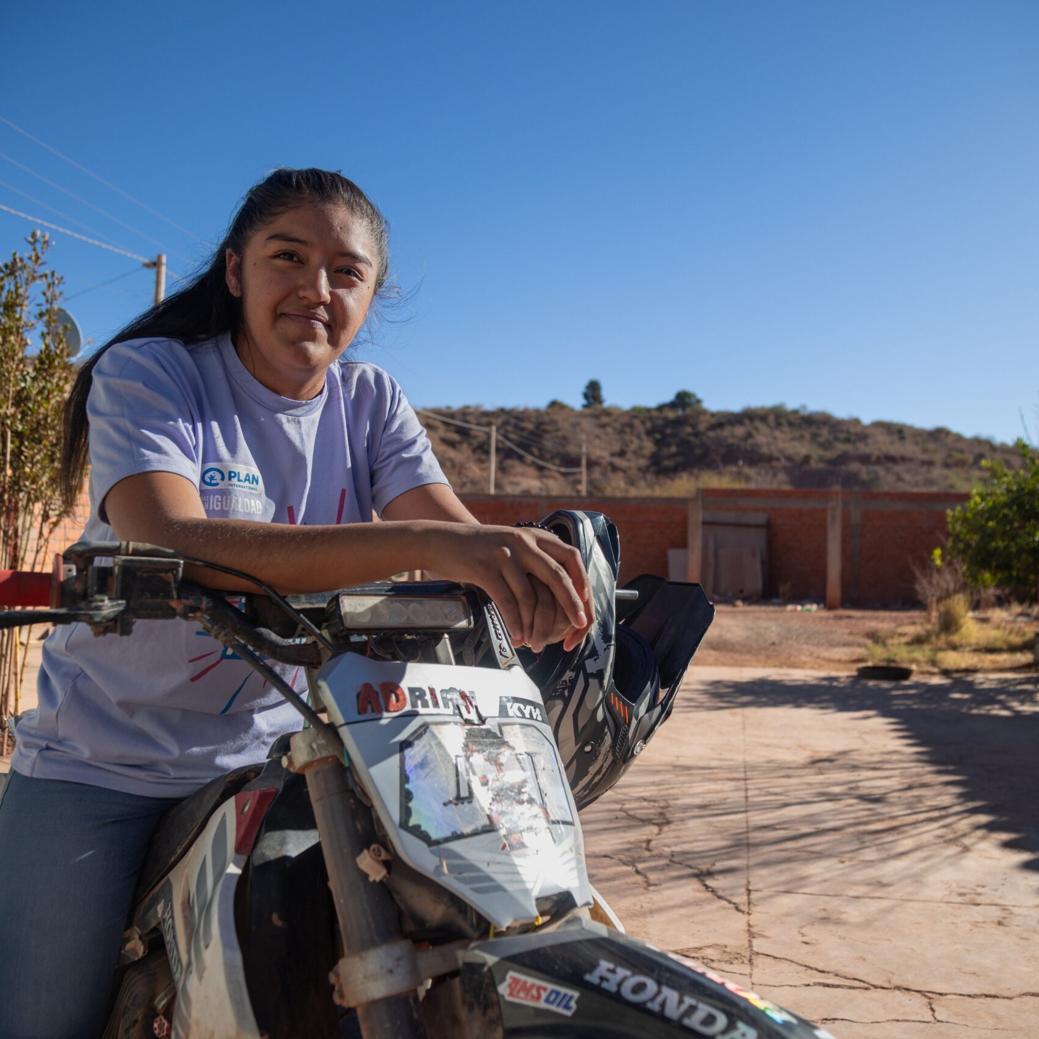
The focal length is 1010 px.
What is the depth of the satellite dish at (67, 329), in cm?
792.2
